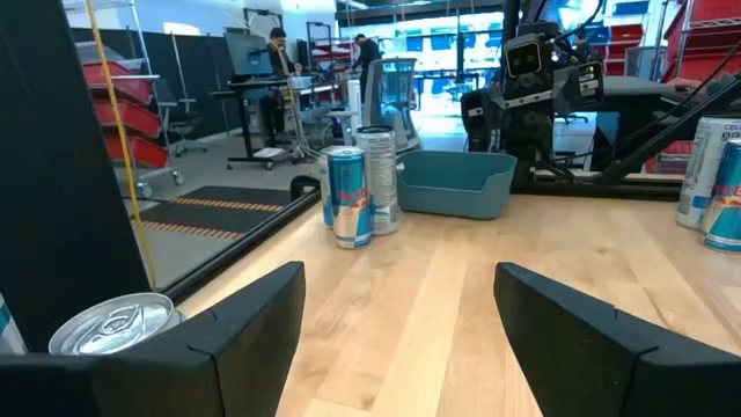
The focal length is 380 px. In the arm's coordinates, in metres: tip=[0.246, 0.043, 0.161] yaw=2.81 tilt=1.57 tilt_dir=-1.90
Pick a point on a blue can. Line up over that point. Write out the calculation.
Blue can: at (345, 156)
Going straight down, the gripper lands: below the picture
Gap right in the picture: about -0.056 m
Gap up in the picture: about 0.424 m
Picture right, in the arm's axes = (cos(yaw), sin(yaw)) = (cos(2.81), sin(2.81)) = (-0.946, 0.326)
Picture up, in the arm's axes = (-sin(yaw), cos(yaw)) = (-0.326, -0.946)
Move = gap right * picture right + gap up * picture up = -0.056 * (-0.946, 0.326) + 0.424 * (-0.326, -0.946) = (-0.085, -0.419) m
New position = tip + move = (0.246, 0.043) + (-0.085, -0.419) = (0.161, -0.376) m
Distance to move = sqrt((-0.085)^2 + (-0.419)^2) = 0.428 m
Already lined up (within 0.02 m)? 0.428 >= 0.02, so no
